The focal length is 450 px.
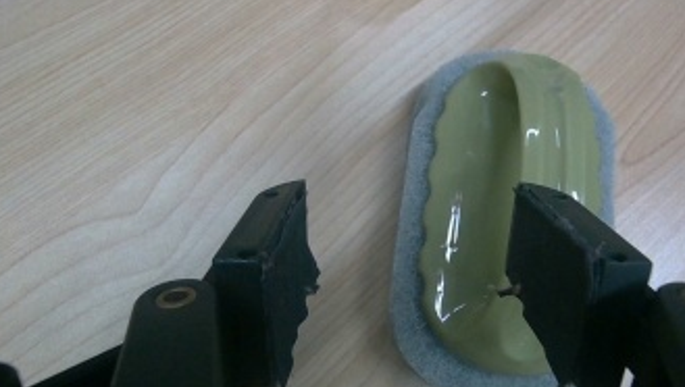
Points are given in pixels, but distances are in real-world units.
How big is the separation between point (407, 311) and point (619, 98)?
0.14 meters

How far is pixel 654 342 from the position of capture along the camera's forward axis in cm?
6.5

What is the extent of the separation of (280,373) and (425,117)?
122mm

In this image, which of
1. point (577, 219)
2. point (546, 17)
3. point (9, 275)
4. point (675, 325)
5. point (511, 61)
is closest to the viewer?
point (675, 325)

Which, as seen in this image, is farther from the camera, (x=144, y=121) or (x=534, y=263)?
(x=144, y=121)

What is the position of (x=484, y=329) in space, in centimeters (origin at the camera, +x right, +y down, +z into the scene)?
(4.4, 4.2, 13.6)

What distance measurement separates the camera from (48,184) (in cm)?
19.5

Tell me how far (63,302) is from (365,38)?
16.8 centimetres

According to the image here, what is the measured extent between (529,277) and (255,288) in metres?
0.06

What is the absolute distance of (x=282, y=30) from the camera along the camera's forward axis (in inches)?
8.45

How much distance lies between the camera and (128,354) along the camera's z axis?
0.198 ft

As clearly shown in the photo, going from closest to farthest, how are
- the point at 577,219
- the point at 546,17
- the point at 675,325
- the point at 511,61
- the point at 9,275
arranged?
1. the point at 675,325
2. the point at 577,219
3. the point at 511,61
4. the point at 9,275
5. the point at 546,17

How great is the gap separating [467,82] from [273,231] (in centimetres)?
11.5

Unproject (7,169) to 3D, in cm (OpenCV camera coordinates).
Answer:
(-14.0, -1.0, 19.7)

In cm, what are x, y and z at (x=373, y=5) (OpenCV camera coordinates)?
(1.5, -9.0, 21.8)

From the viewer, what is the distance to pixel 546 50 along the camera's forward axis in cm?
20.7

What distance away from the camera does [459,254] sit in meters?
0.15

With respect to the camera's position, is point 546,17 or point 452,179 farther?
point 546,17

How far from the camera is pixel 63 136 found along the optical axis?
0.660 feet

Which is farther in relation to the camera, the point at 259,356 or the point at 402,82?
the point at 402,82

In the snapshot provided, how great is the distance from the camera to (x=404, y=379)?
6.53 inches

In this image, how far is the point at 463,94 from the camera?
16.9 centimetres

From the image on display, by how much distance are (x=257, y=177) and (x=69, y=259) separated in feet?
0.26
